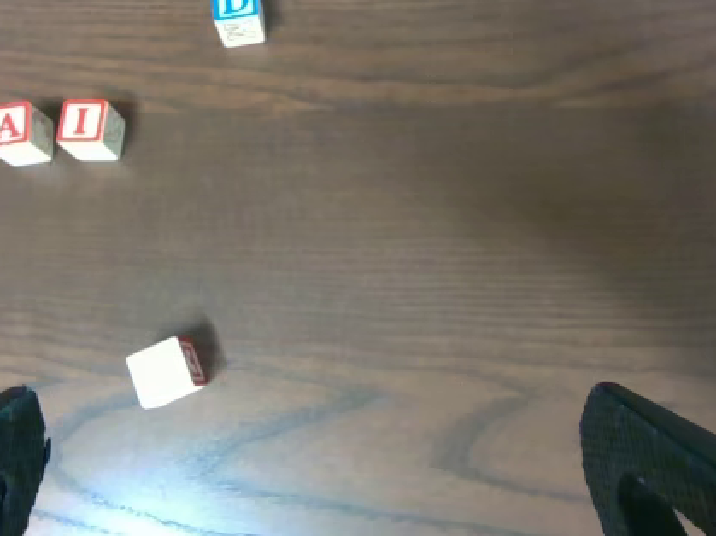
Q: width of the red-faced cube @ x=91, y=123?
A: 40 millimetres
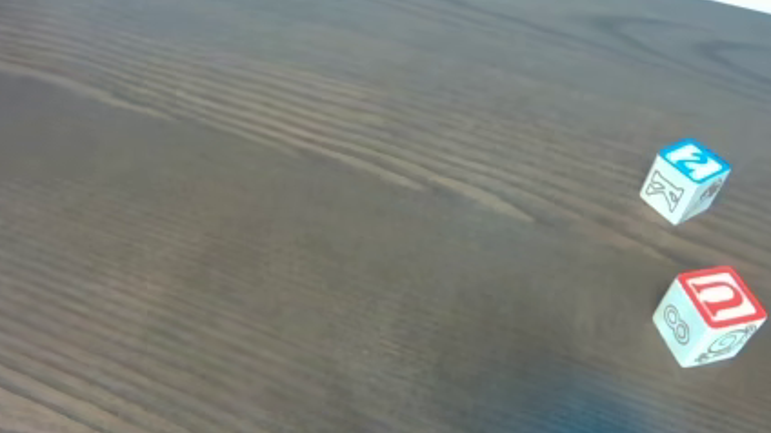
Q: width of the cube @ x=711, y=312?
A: 42 millimetres
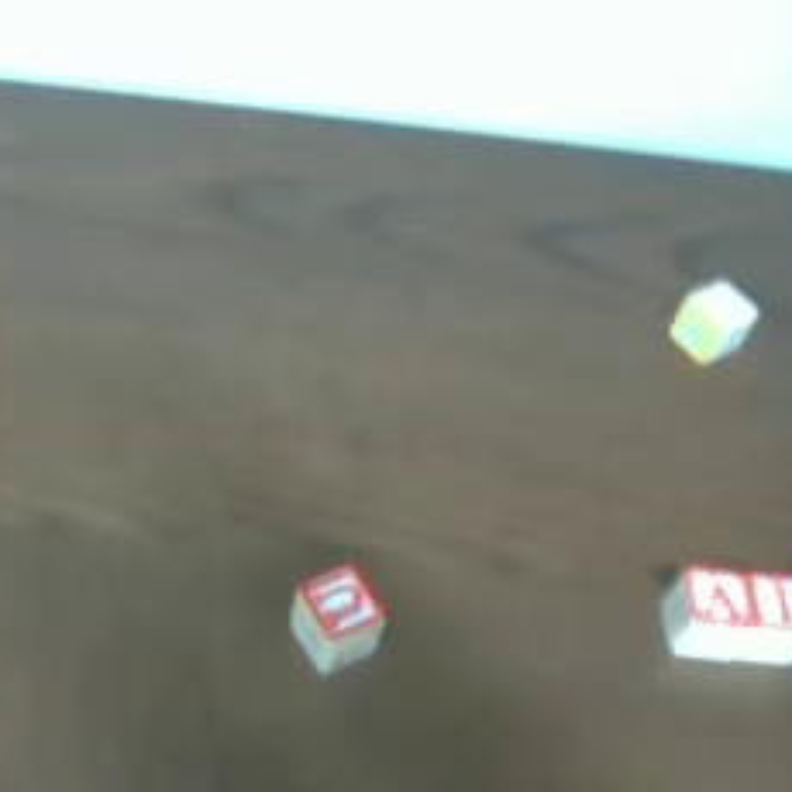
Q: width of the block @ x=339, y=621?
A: 39 millimetres
